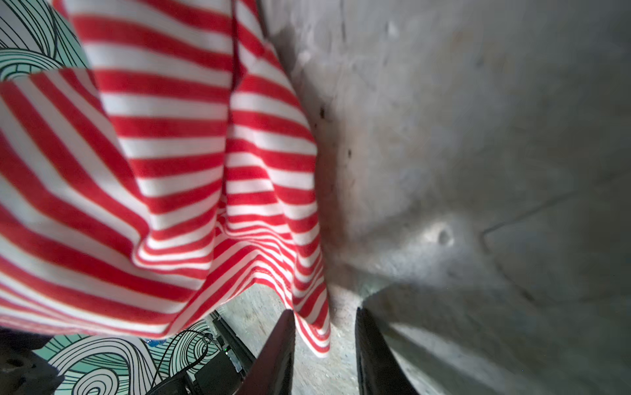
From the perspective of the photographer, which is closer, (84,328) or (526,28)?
(526,28)

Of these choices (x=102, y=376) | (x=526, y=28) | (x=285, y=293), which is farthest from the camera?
(x=102, y=376)

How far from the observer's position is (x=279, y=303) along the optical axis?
0.163 meters

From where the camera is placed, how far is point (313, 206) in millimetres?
74

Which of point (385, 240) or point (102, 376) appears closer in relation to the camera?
point (385, 240)

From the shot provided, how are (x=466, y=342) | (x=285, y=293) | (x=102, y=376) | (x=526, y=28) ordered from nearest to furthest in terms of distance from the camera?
(x=526, y=28), (x=466, y=342), (x=285, y=293), (x=102, y=376)

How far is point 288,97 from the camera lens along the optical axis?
6.6 cm

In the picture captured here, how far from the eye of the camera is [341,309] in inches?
4.09

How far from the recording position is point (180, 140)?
0.061 metres

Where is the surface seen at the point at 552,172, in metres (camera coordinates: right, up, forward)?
(0.040, 0.004, 0.039)

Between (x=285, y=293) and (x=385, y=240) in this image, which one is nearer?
(x=385, y=240)

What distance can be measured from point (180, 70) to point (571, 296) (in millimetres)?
98

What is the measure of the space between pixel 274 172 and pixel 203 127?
0.023 metres

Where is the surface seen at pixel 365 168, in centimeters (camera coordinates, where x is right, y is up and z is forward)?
(1.2, 0.7, 6.5)

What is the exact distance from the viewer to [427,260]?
6.2cm

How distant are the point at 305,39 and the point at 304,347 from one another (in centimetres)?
17.2

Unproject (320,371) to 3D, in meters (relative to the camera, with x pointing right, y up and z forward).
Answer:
(-0.002, -0.116, 0.155)

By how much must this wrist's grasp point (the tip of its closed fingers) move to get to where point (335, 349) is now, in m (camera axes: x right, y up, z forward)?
(0.008, -0.031, 0.031)

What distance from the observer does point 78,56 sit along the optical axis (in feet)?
1.499

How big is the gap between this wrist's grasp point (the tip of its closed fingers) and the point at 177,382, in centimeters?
38.2

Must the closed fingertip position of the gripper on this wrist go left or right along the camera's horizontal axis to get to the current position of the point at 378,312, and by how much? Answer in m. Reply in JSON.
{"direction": "right", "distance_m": 0.022}

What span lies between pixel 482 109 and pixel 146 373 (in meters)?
0.801

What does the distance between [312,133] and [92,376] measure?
754mm

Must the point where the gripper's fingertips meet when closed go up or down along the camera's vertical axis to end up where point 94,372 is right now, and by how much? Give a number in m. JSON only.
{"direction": "down", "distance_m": 0.313}

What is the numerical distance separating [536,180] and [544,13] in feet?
0.081

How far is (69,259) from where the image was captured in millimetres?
70

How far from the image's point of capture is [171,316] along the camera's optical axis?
0.085 meters
